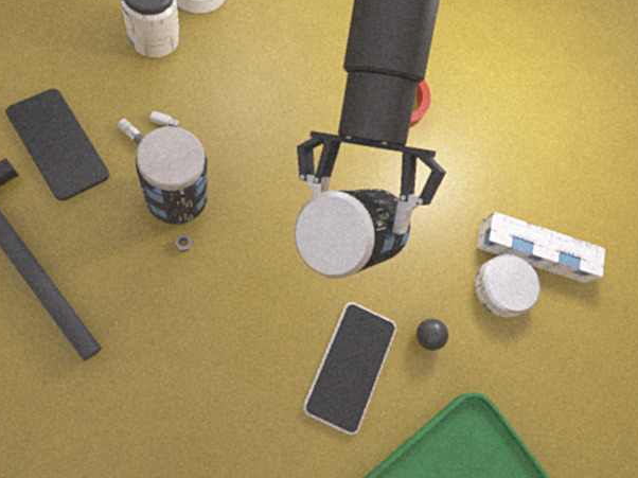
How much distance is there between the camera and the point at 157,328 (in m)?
0.678

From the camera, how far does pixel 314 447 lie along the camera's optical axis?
0.671m

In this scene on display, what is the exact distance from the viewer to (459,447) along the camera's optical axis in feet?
2.306

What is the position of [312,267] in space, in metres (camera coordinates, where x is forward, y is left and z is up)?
(0.463, 0.006, -0.024)

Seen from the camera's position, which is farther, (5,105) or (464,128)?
(464,128)

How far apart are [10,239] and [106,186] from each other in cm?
13.4

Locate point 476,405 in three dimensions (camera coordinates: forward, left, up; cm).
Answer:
(72.5, -21.0, -22.2)

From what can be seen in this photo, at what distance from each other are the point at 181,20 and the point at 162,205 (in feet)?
1.103

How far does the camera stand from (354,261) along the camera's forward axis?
1.458 ft

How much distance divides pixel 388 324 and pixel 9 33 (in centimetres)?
66.9

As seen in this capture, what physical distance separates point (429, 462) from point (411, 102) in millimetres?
465

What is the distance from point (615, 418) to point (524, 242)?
0.274 metres

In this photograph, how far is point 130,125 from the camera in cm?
74.0

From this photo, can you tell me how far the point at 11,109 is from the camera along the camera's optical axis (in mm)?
719

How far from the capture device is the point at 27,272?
644 millimetres

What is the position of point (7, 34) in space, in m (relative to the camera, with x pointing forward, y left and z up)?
(0.760, 0.438, 0.288)

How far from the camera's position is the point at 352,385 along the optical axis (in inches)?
27.38

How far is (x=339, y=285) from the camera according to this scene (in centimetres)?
74.2

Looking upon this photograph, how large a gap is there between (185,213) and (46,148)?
8.31 inches
